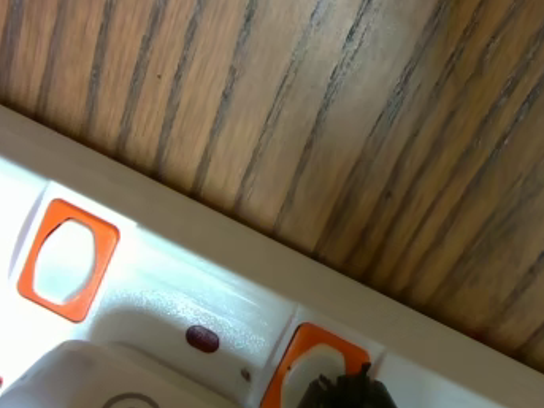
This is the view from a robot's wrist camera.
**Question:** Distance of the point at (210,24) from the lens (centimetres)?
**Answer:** 10.4 cm

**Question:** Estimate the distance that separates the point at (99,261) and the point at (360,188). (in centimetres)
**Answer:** 5.3 cm

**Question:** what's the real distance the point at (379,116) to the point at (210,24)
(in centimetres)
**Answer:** 3.8 cm

